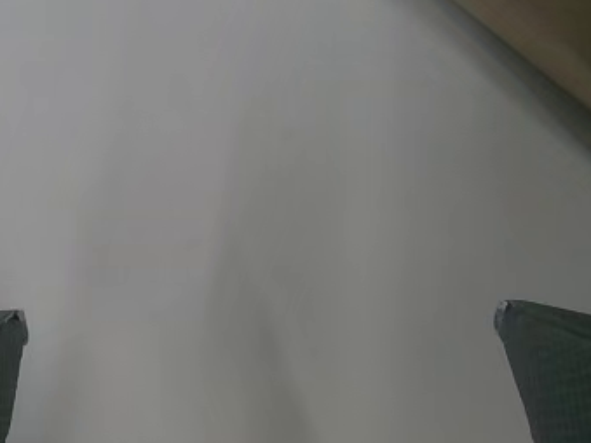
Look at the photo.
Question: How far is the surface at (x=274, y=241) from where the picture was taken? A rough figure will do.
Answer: Roughly 17 cm from the viewpoint.

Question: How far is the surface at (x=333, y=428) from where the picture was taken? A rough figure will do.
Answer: Roughly 15 cm from the viewpoint.

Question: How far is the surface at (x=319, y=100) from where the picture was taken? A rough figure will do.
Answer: Roughly 19 cm from the viewpoint.

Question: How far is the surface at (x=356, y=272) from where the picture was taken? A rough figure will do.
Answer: Roughly 17 cm from the viewpoint.

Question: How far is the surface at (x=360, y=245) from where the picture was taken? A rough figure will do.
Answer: Roughly 17 cm from the viewpoint.

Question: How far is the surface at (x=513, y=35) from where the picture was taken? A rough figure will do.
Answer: Roughly 20 cm from the viewpoint.

